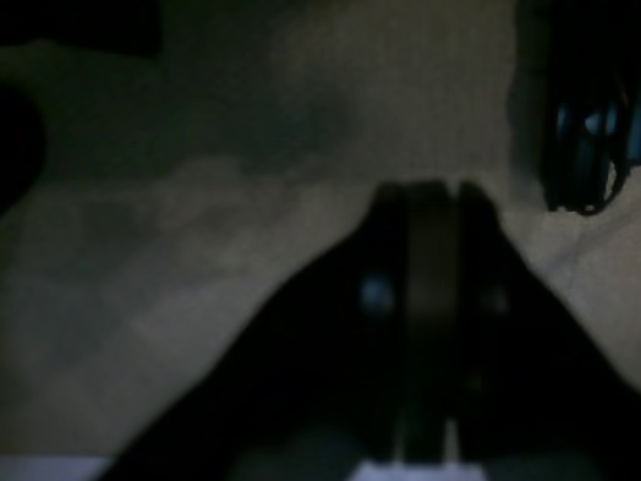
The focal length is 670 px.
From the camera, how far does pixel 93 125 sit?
666 mm

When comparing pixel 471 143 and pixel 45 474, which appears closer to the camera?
pixel 471 143

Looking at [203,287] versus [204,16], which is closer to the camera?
[204,16]

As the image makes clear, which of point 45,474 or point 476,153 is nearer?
point 476,153

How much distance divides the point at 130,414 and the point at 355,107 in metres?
0.575

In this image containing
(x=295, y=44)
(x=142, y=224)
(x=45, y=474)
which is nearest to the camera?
(x=295, y=44)

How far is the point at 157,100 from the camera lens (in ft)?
2.093

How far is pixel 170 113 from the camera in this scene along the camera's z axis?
64.2 centimetres

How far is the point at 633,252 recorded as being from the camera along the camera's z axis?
64.6cm

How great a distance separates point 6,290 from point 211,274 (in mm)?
253

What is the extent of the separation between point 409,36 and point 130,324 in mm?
489

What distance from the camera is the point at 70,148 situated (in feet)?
2.259

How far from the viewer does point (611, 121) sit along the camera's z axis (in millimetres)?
530

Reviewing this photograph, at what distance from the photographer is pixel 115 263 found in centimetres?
77.2

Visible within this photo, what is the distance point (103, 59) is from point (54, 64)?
1.87 inches

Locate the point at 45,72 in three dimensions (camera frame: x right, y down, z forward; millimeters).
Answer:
(-242, -149, 643)

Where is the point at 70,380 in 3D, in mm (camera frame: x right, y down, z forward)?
(-322, 184, 919)

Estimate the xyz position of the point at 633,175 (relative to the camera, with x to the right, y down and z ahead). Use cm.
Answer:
(29.4, -6.2, 59.5)

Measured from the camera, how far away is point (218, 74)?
609 mm

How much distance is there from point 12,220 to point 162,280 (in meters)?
0.163

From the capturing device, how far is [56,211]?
740 mm

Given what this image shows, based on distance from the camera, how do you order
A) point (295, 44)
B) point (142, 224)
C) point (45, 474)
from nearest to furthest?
point (295, 44) → point (142, 224) → point (45, 474)

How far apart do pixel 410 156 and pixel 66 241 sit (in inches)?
15.44
